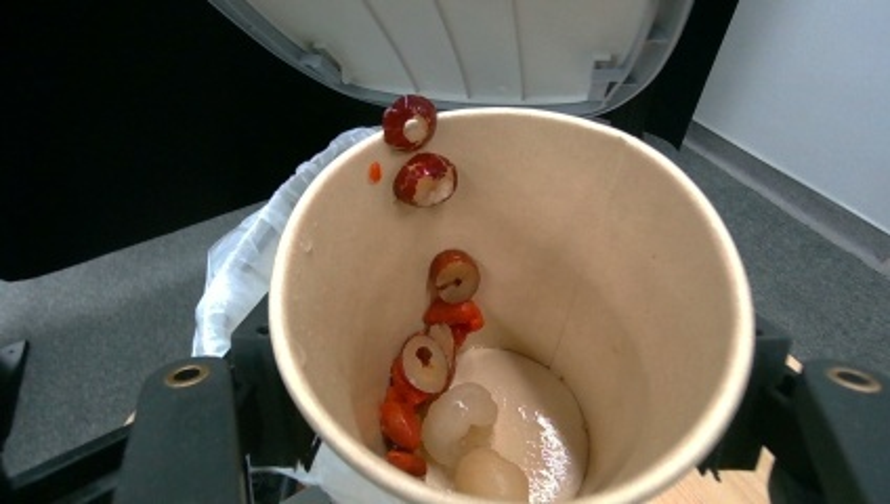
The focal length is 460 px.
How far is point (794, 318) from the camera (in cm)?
114.8
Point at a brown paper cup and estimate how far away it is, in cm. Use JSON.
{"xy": [613, 297], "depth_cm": 11.1}
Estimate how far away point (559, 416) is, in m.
0.143
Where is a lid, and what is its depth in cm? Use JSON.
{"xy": [567, 57], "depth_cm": 21.5}
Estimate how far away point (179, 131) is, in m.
1.205
